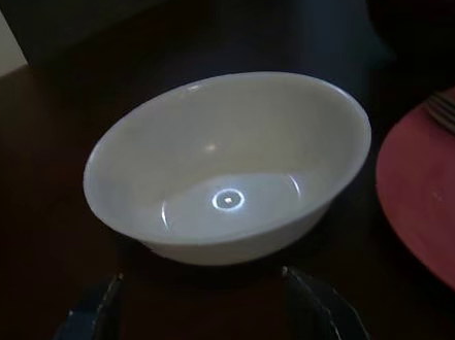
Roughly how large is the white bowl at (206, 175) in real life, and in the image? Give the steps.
Actual size ≈ 14.2 cm
Opposite edges: (90, 207), (369, 131)
Apparent size = sqrt((369 - 90)^2 + (207 - 131)^2) = 289 px
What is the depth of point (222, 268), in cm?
23.4
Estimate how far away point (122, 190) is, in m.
0.253
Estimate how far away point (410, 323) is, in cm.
18.4
